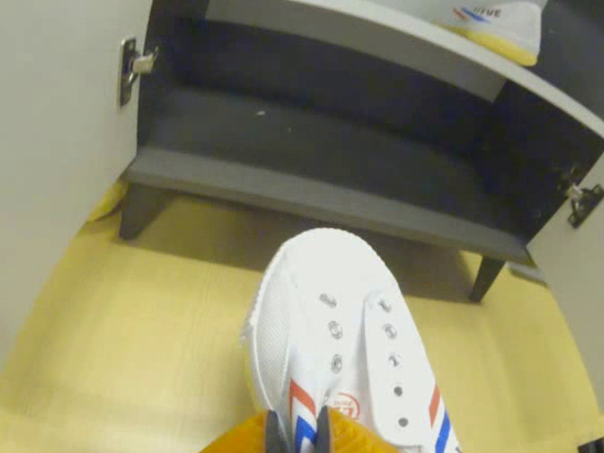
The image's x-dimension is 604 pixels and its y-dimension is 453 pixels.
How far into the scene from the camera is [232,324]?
0.256 meters

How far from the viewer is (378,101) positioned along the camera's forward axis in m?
0.416

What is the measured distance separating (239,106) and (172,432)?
0.319 metres

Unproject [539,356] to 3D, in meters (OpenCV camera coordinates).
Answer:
(0.271, 0.163, 0.305)

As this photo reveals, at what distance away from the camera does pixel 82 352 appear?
201mm

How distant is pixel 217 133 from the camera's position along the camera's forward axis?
0.267 metres

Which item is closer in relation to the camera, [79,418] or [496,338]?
[79,418]

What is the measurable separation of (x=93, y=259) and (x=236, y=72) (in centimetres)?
29.1

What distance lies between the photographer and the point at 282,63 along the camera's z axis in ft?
1.249

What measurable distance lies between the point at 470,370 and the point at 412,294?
0.341 ft

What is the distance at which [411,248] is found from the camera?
38.4cm

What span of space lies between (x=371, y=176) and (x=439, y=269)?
165mm

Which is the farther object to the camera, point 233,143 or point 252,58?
point 252,58

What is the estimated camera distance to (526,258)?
267 millimetres

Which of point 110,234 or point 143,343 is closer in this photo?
point 143,343

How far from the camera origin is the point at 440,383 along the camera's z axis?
256mm

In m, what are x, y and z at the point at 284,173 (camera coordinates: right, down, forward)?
(-0.012, -0.043, 0.247)

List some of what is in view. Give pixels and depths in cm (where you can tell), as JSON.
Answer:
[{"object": "shoe cabinet", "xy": [364, 172], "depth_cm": 28.1}, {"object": "white shoe", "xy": [343, 338]}]
